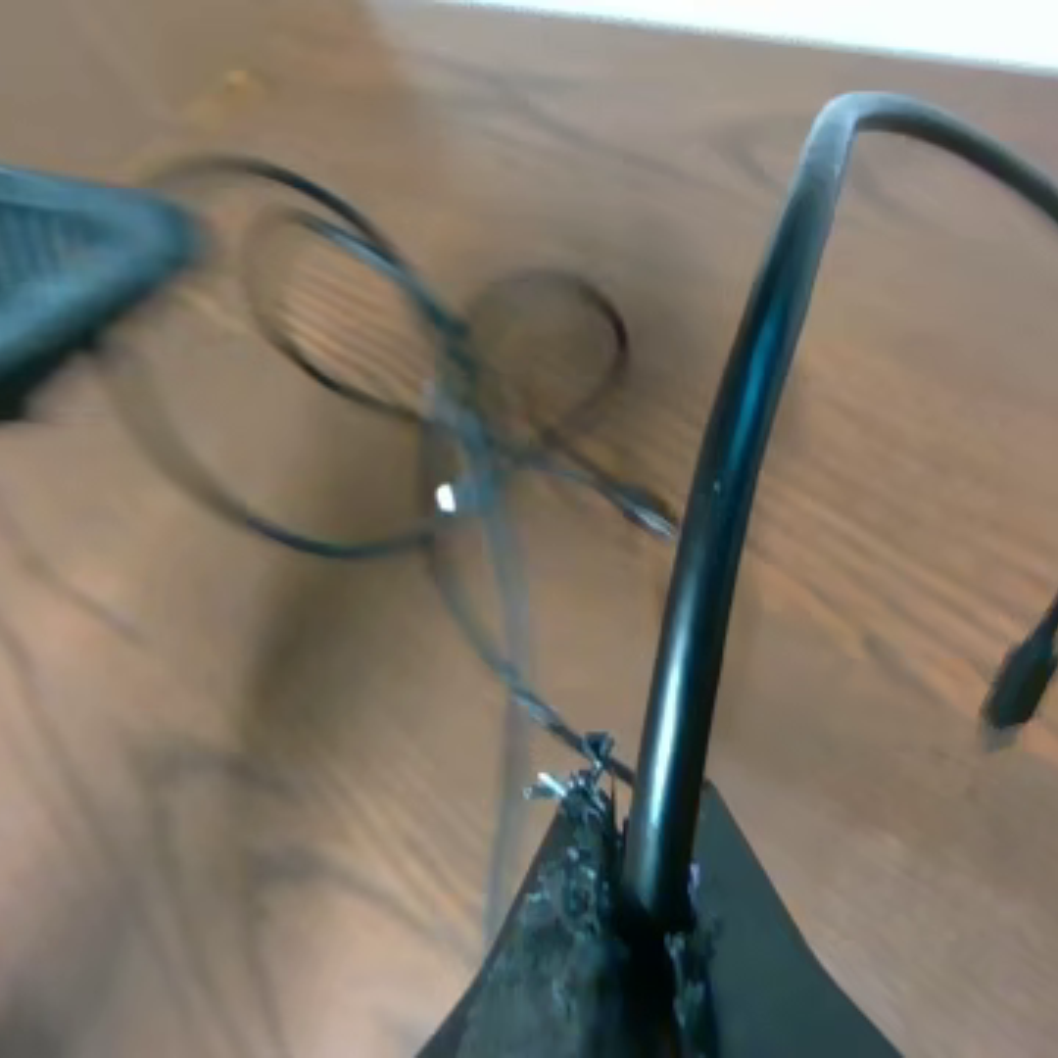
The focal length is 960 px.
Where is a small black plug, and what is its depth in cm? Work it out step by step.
Position in the image: (1030, 662)
Edge pixels: (991, 744), (1046, 634)
Apparent size = √((1046 - 991)² + (744 - 634)²) = 123 px
True size ≈ 4.7 cm
Distance from the camera = focal length × true size / apparent size = 960 × 4.7 / 123 = 36.7 cm
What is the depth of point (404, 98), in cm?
73.2
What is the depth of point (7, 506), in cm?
62.4
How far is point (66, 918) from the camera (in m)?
0.436
